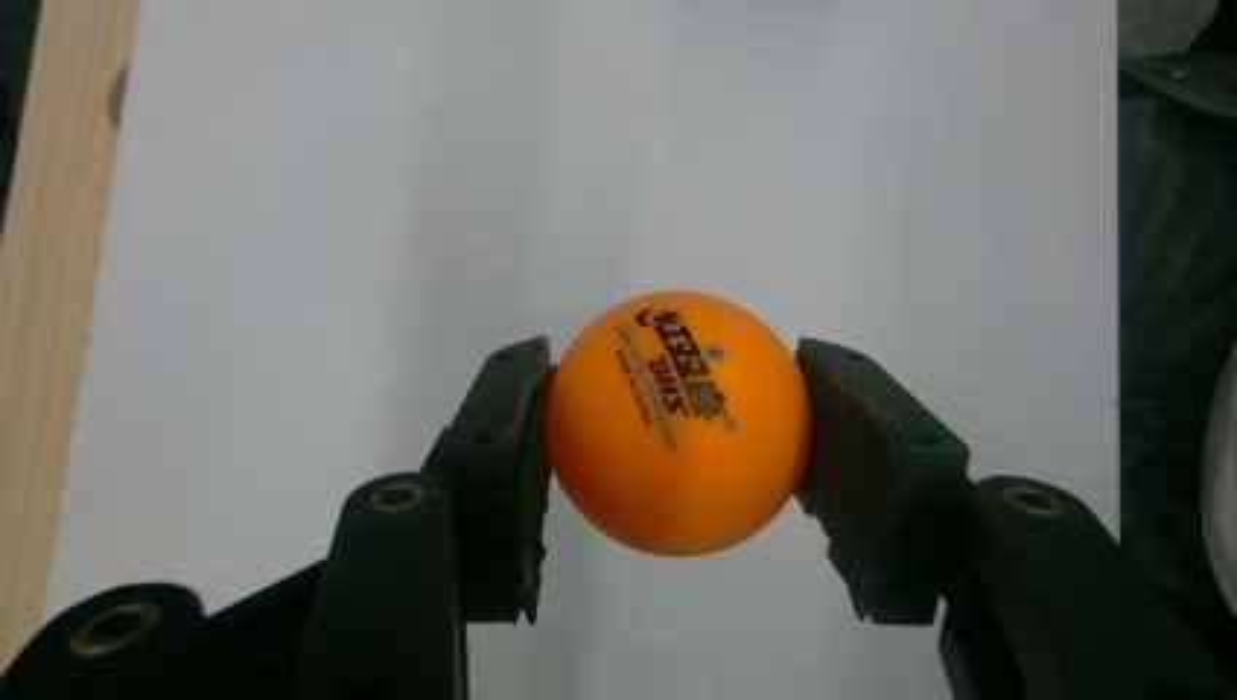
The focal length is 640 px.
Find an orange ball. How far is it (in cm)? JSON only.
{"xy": [675, 409], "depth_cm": 6.9}
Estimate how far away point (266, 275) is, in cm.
33.1
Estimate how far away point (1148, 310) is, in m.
0.35
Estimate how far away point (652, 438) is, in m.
0.07
